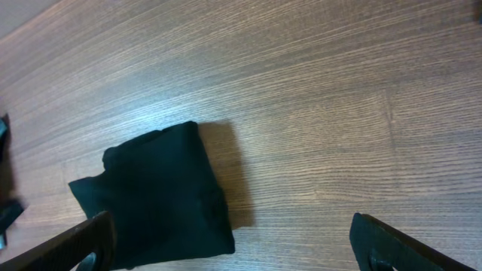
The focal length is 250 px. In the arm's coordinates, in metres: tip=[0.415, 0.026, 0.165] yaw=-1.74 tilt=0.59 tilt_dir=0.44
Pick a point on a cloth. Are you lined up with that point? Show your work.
Cloth: pixel (156, 188)
Spot straight below the gripper: (299, 174)
Error right in the picture ≈ -0.151 m
Error up in the picture ≈ -0.018 m
Picture right, in the arm's axes = (cos(yaw), sin(yaw)) = (cos(-1.74), sin(-1.74)) = (-0.168, -0.986)
Picture up, in the arm's axes = (-sin(yaw), cos(yaw)) = (0.986, -0.168)
Move = error right × picture right + error up × picture up = -0.151 × (-0.168, -0.986) + (-0.018) × (0.986, -0.168) = (0.008, 0.152) m
Goal = tip + move = (0.415, 0.026) + (0.008, 0.152) = (0.423, 0.178) m
Length of the move = √(0.008² + 0.152²) = 0.152 m
Lined up (within 0.02 m)? 0.152 ≥ 0.02, so no
